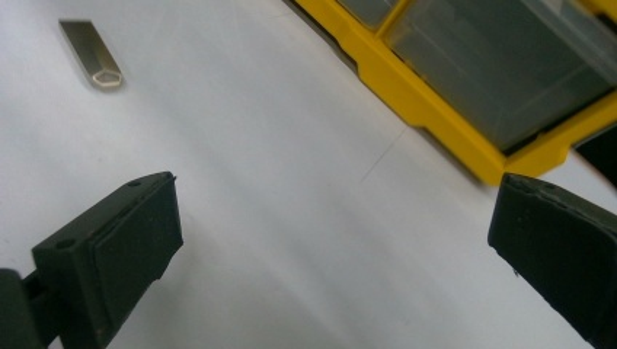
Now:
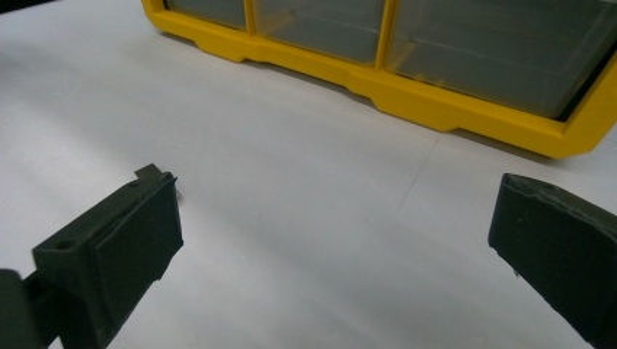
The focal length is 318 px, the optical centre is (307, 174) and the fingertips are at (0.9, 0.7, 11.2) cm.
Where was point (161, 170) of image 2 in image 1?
[101, 36]
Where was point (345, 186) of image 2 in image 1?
[315, 144]
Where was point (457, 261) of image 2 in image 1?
[399, 250]
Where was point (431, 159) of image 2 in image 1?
[395, 146]
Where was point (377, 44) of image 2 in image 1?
[387, 14]
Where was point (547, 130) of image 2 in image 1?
[493, 158]
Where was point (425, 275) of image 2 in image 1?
[370, 256]
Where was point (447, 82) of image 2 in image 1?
[430, 78]
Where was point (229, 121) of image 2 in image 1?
[201, 15]
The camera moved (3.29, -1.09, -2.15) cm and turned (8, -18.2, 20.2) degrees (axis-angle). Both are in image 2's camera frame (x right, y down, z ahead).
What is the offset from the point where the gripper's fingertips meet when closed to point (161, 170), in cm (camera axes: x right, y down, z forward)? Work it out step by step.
Same point in image 1: (101, 36)
Lens distortion: small
Corrected for the turn = (101, 36) rotated by (-8, 18.2, -20.2) degrees = (205, 150)
Parallax in x = 205 - 161 = 44 px
Pixels from centre = 205 - 307 = -102 px
Depth = (focal length * move right - pixels from centre * move ahead) / parallax = (318 * 3.29 - (-102) * (-2.15)) / 44 = (1046.22 - 219.3) / 44 = 826.92 / 44 = 18.8 cm
Right of the camera = (x - centre x) * depth / focal length = (161 - 307) * 18.8 / 318 = -8.6 cm
Down from the camera = (y - centre y) * depth / focal length = (170 - 174) * 18.8 / 318 = -0.2 cm
Offset = (right, down, depth) - fingertips = (-8.6, -0.2, 18.8) - (0.9, 0.7, 11.2) = (-9.5, -0.9, 7.6) cm
Between the fingers? no
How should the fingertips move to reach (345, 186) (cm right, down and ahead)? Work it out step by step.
Same point in image 1: (315, 144)
Lens distortion: small
Corrected for the turn = (315, 144) rotated by (-8, 18.2, -20.2) degrees = (414, 168)
Parallax in x = 414 - 345 = 69 px
Pixels from centre = 414 - 307 = 107 px
Depth = (focal length * move right - pixels from centre * move ahead) / parallax = (318 * 3.29 - 107 * (-2.15)) / 69 = (1046.22 - (-230.05)) / 69 = 1276.27 / 69 = 18.5 cm
Right of the camera = (x - centre x) * depth / focal length = (345 - 307) * 18.5 / 318 = 2.2 cm
Down from the camera = (y - centre y) * depth / focal length = (186 - 174) * 18.5 / 318 = 0.7 cm
Offset = (right, down, depth) - fingertips = (2.2, 0.7, 18.5) - (0.9, 0.7, 11.2) = (1.3, 0.0, 7.3) cm
Between the fingers? no
